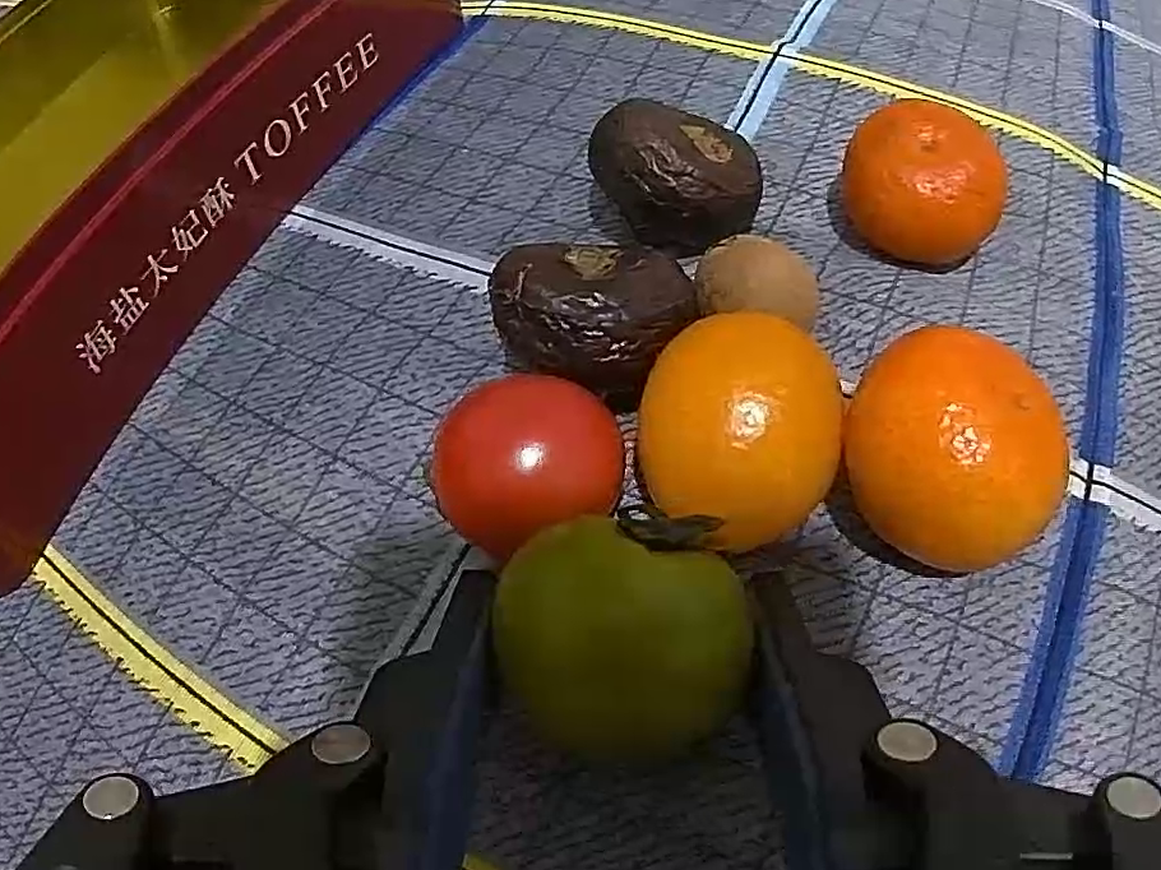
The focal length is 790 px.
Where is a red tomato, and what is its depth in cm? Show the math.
Location: (528, 449)
Endpoints: (437, 499), (612, 416)
Apparent size = √((612 - 437)² + (499 - 416)²) = 194 px
Physical size ≈ 3.1 cm
Depth = focal length × physical size / apparent size = 790 × 3.1 / 194 = 12.6 cm
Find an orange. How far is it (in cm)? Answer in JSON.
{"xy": [953, 431], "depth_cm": 11.0}
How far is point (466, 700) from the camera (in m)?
0.089
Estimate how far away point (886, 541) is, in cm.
13.2
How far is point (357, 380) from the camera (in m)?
0.159
